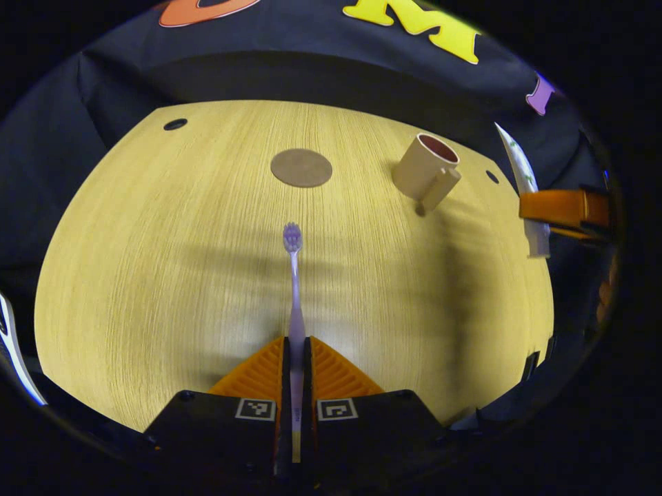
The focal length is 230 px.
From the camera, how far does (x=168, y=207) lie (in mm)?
245

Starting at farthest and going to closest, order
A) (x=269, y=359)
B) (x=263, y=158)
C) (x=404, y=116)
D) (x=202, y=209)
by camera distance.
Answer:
(x=404, y=116) → (x=263, y=158) → (x=202, y=209) → (x=269, y=359)

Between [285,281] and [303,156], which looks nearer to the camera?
[285,281]

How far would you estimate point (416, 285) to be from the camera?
279 millimetres

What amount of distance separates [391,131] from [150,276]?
59.0 cm

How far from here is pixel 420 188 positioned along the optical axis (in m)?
0.337

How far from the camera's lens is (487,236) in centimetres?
37.6

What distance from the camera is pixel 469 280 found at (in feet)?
1.006

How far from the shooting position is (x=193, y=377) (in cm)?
16.1

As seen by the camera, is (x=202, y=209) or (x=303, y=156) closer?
(x=202, y=209)

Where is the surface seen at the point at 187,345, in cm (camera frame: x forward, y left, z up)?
(17.7, 15.0, -12.0)

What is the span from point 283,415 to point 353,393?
0.033 m

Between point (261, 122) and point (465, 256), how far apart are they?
0.484m

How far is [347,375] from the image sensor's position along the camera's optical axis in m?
0.093

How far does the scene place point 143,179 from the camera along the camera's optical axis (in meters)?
0.252

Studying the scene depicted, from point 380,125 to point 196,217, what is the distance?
495mm

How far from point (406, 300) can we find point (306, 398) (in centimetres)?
21.9

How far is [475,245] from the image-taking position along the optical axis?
35.1 centimetres

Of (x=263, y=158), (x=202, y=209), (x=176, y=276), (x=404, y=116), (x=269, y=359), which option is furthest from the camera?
(x=404, y=116)

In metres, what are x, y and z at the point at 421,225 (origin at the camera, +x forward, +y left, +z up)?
(0.332, -0.146, 0.041)

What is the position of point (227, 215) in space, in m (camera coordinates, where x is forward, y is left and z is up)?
(0.262, 0.134, 0.049)

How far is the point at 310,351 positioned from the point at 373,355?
139mm
